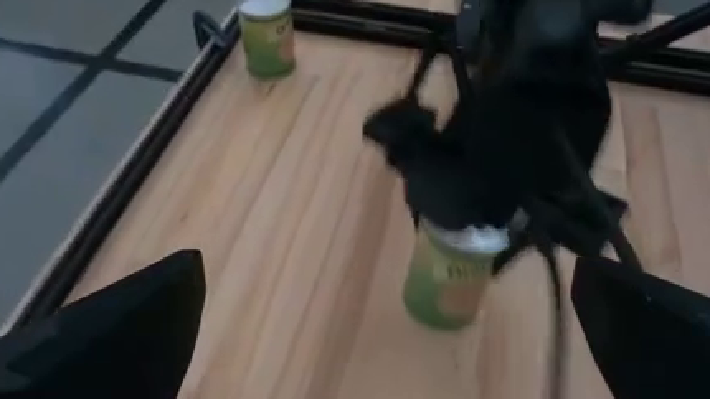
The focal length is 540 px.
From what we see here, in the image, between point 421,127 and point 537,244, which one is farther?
point 421,127

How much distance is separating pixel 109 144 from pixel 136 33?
2.173ft

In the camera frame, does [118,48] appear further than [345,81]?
Yes

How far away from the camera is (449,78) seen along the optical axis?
0.717 metres

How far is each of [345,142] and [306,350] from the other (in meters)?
0.260

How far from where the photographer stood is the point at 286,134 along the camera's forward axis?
0.645 metres

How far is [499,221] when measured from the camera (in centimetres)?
30.9

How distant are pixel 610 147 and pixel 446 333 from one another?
328 mm

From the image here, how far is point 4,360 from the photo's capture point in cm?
6.2

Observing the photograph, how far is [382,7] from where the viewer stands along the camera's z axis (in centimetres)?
79.3

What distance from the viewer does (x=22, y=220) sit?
1.634 m

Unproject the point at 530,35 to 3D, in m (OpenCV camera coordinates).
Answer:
(0.073, -0.069, 0.222)

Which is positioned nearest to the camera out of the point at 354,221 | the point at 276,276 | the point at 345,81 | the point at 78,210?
the point at 276,276

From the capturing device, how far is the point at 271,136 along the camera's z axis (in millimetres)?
644

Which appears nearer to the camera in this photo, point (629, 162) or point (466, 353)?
point (466, 353)

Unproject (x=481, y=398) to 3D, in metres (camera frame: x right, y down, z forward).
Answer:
(0.106, 0.167, 0.452)

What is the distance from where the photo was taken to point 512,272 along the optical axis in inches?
20.81

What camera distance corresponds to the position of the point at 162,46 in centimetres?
219.5

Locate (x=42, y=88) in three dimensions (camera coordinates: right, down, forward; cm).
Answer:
(-120.2, -42.8, 202.6)

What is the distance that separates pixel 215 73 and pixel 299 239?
0.977 ft

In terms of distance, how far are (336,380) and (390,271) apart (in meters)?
0.120

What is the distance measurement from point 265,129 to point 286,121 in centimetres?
2.9

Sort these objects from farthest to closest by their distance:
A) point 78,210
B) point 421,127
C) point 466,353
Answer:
point 78,210 > point 466,353 > point 421,127
